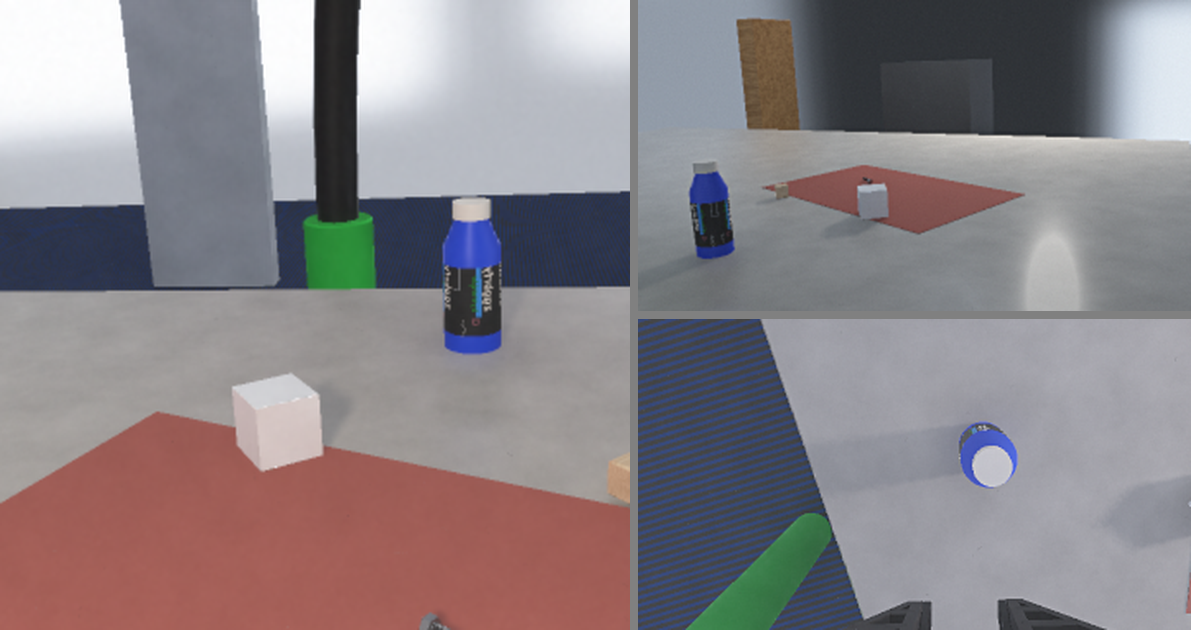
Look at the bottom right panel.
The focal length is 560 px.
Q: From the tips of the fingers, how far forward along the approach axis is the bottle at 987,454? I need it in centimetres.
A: 29.8
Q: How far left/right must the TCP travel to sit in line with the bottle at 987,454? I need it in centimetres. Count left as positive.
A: -2.1
